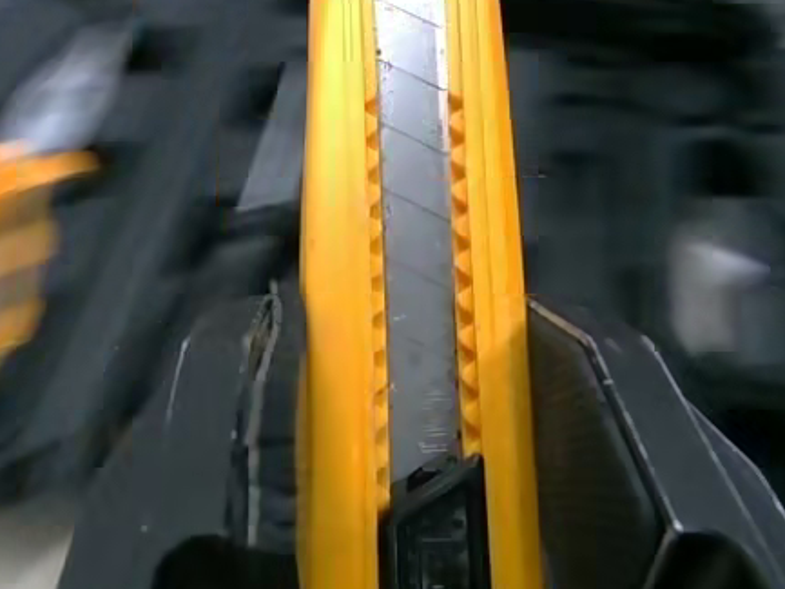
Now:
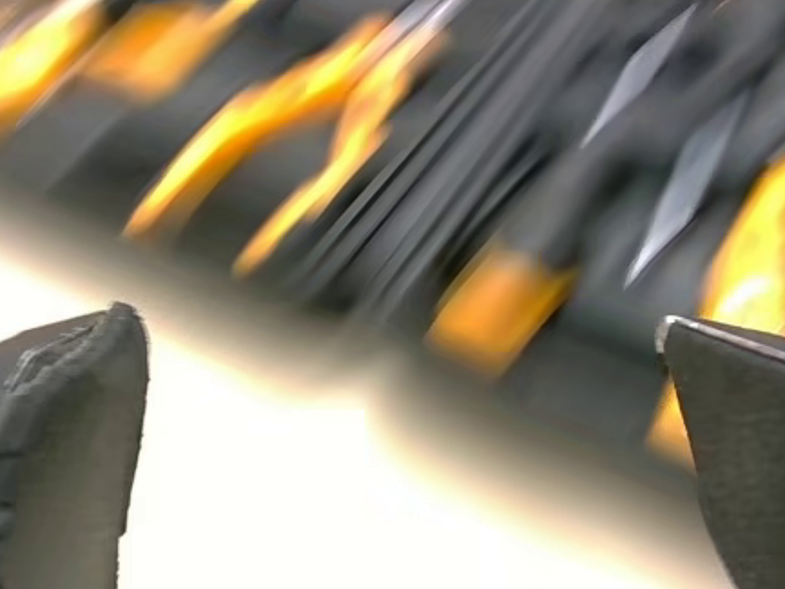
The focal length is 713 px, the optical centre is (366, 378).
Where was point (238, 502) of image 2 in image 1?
out of view
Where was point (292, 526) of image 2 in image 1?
out of view
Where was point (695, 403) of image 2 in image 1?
on the gripper
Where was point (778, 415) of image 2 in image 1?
on the gripper
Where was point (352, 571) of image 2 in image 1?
out of view
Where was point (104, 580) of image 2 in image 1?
on the gripper
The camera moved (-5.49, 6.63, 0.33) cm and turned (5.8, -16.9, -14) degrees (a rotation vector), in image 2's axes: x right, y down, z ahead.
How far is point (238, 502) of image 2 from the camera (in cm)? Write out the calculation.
Same point in image 1: out of view, so can't triangulate
Depth by eye: about 17.1 cm
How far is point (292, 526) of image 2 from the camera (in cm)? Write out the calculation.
Same point in image 1: out of view, so can't triangulate
Depth by eye: about 16.6 cm
